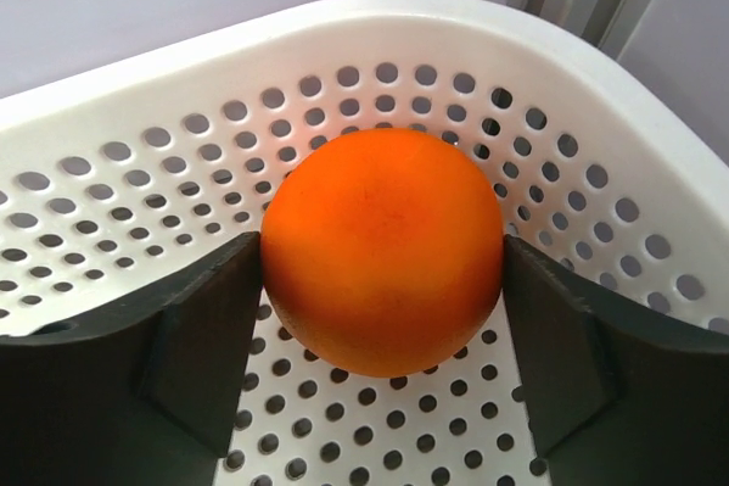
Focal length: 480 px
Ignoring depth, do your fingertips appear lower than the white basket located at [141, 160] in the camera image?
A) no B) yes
B
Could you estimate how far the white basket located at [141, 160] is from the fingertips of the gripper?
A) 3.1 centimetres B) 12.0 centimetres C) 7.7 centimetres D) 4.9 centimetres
C
